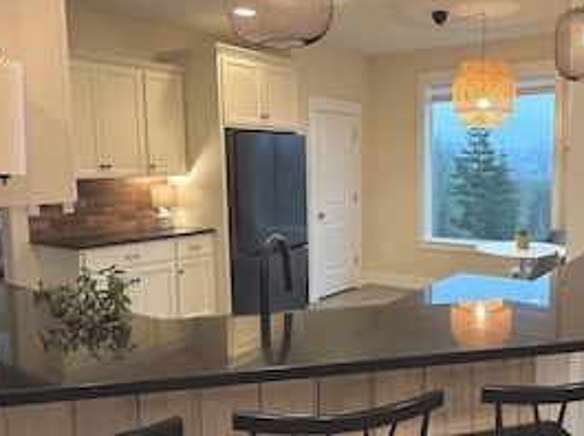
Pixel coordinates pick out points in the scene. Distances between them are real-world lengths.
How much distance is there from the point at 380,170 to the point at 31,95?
5.07 metres

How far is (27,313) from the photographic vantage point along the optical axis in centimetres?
192

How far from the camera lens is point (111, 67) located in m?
4.66

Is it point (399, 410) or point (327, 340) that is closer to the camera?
point (399, 410)

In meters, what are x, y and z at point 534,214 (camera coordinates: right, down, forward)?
(2.53, -0.04, 5.58)

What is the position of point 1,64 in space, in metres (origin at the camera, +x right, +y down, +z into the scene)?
(-0.67, -0.37, 1.55)

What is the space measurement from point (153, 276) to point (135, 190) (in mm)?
887

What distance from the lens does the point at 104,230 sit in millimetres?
5019

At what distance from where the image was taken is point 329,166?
621 cm

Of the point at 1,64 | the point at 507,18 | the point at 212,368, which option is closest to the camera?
the point at 212,368

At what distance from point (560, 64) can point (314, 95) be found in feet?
13.1

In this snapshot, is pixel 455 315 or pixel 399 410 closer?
pixel 399 410

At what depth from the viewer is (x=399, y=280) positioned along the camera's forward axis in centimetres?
659

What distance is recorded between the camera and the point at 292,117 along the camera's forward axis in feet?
18.0

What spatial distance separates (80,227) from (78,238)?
178 mm

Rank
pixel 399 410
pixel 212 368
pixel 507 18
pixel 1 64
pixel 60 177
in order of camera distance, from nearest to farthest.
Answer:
pixel 399 410
pixel 212 368
pixel 1 64
pixel 60 177
pixel 507 18

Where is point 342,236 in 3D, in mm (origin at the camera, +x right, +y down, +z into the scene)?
(628, 211, 6457)

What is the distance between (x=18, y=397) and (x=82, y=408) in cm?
23

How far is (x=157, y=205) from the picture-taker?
5354 millimetres

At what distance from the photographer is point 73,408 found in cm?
144

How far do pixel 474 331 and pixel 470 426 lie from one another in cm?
30

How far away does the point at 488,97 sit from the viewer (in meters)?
3.90
